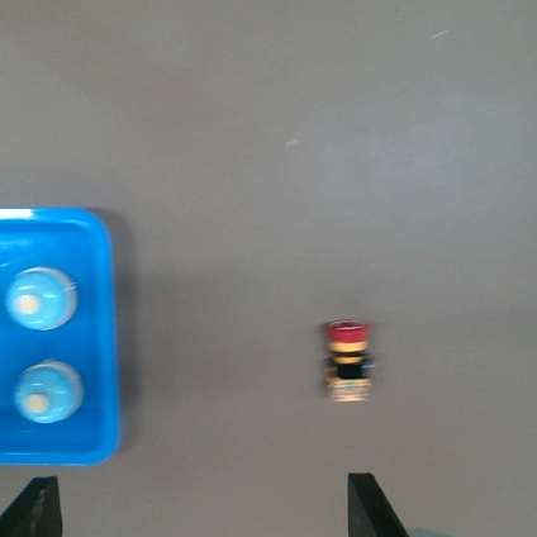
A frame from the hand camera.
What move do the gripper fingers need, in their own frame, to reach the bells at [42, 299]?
Estimate: 17.2 cm left, 3.0 cm up and 31.2 cm forward.

